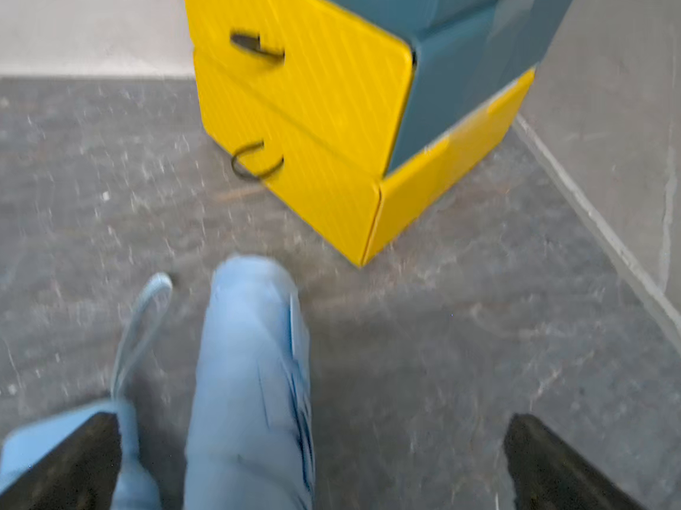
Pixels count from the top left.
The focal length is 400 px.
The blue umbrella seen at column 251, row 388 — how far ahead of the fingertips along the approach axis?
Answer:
5cm
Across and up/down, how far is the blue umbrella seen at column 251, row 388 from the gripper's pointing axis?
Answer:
3cm to the left, 5cm down
